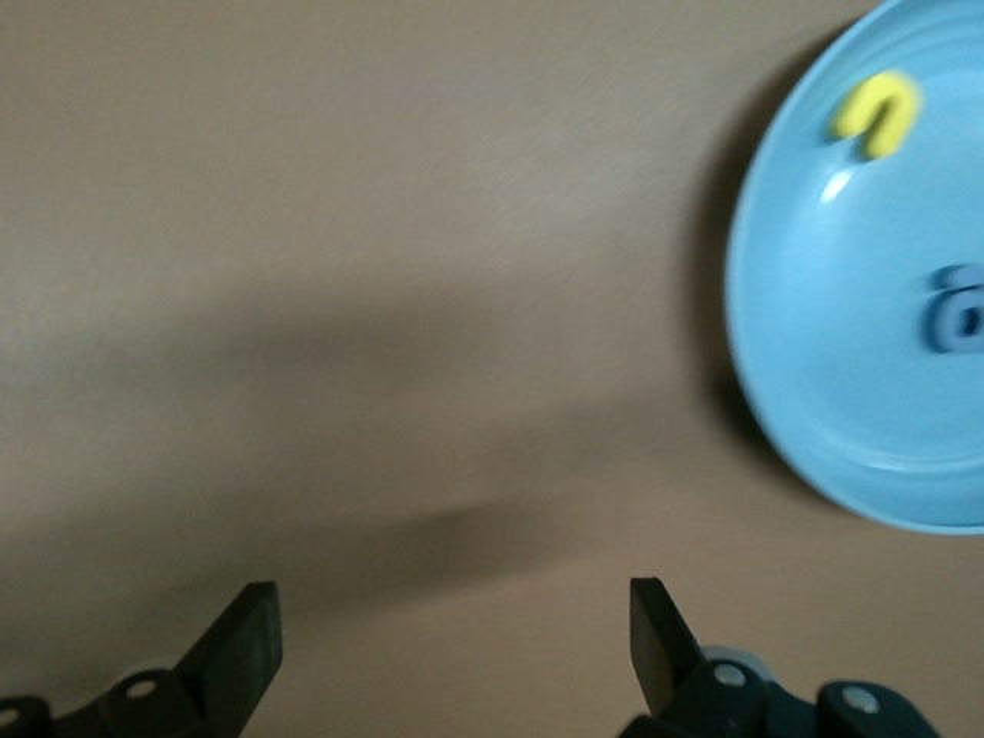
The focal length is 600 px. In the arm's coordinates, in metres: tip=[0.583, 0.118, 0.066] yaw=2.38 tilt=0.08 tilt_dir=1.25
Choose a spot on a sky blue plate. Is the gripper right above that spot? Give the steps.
Sky blue plate: at (855, 337)
Where the gripper would land: (459, 490)
Error right in the image ≈ 0.153 m
Error up in the image ≈ 0.059 m
Image right, in the arm's axes = (cos(yaw), sin(yaw)) = (cos(2.38), sin(2.38)) = (-0.724, 0.690)
Image up, in the arm's axes = (-sin(yaw), cos(yaw)) = (-0.690, -0.724)
Move = error right × image right + error up × image up = 0.153 × (-0.724, 0.690) + 0.059 × (-0.690, -0.724) = (-0.151, 0.063) m
Goal = tip + move = (0.583, 0.118) + (-0.151, 0.063) = (0.432, 0.181) m
Length of the move = √((-0.151)² + 0.063²) = 0.164 m
Lined up (within 0.02 m)? 0.164 ≥ 0.02, so no
